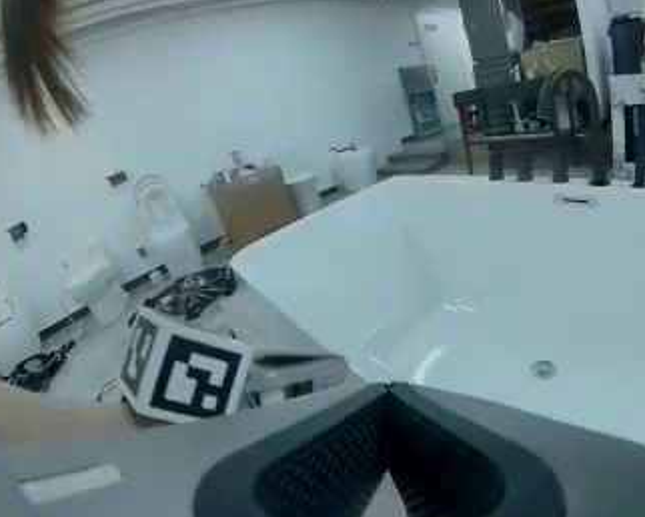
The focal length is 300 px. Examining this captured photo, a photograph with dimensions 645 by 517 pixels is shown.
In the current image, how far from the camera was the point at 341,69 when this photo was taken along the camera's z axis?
3.443 m

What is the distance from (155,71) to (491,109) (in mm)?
3410

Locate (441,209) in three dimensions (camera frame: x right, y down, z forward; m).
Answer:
(0.393, -0.164, 0.945)

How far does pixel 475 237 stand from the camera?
85.8 centimetres

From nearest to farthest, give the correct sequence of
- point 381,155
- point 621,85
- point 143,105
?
1. point 621,85
2. point 143,105
3. point 381,155

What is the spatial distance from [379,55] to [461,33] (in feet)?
6.657

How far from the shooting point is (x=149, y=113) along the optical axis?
2718mm

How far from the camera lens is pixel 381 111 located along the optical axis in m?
3.830

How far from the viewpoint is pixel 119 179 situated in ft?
8.981

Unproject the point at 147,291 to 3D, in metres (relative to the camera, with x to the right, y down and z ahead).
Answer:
(-1.670, 0.321, 2.817)

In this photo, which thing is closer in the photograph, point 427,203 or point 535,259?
point 535,259

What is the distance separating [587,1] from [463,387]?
323.1 centimetres

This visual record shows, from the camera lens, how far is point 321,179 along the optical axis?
144.79 inches

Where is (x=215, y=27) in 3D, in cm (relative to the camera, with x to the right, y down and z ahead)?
(-125.2, -238.6, 273.8)

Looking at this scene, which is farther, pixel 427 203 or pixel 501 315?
pixel 427 203

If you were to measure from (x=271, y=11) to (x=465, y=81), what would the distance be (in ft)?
11.274

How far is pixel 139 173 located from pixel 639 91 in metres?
4.178

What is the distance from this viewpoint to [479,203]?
2.643 feet

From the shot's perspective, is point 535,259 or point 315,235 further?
point 315,235

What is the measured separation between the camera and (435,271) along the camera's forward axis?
1.059 meters

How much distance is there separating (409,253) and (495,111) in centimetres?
246.9

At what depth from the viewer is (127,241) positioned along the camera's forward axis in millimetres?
2876

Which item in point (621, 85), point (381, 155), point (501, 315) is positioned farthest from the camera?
point (381, 155)
